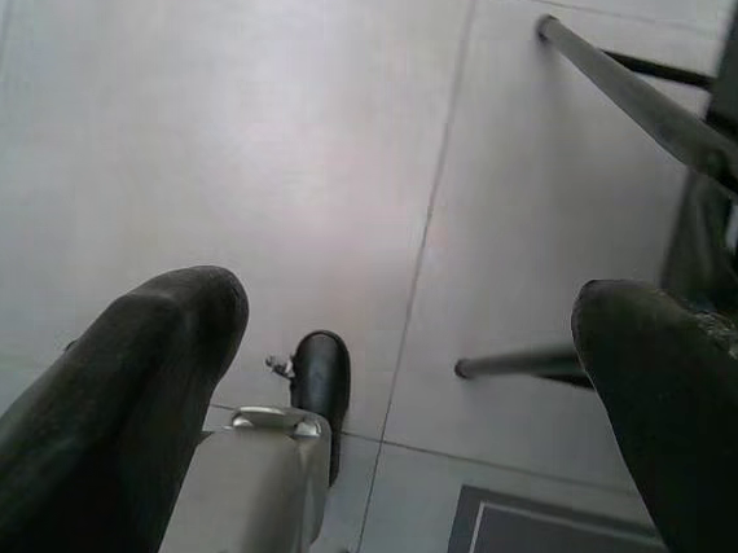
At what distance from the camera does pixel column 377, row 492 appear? 66 cm
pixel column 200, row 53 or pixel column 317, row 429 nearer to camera pixel column 317, row 429
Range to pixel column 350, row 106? 64 cm
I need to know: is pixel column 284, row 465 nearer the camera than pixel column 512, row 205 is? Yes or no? yes
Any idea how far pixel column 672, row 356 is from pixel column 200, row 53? 68 cm
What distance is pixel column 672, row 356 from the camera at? 7 cm
